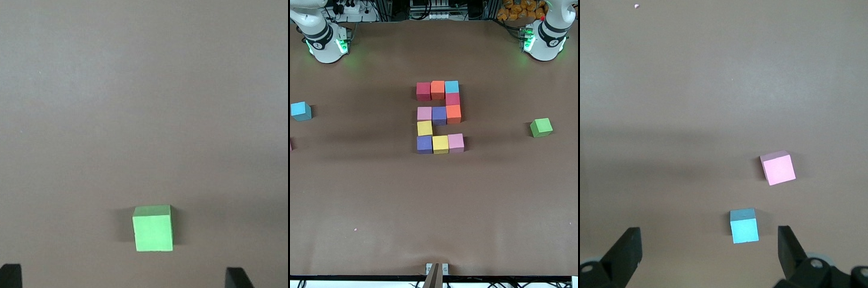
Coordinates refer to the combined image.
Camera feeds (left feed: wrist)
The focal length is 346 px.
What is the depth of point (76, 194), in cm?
61.1
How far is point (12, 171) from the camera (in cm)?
61.1
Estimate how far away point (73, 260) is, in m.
0.63
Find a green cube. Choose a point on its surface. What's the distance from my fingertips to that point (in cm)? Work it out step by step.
Where the fingertips would meet: pixel (124, 285), depth ≈ 16.4 cm
Green cube: pixel (152, 229), depth ≈ 54.9 cm
Forward = object depth − fingertip depth = 54.9 − 16.4 = 38.5 cm
Right of the fingertips ≈ 2.1 cm
Down from the fingertips ≈ 5.7 cm
Total distance = √(forward² + right² + down²) = √(38.5² + 2.1² + 5.7²) = 39.0 cm
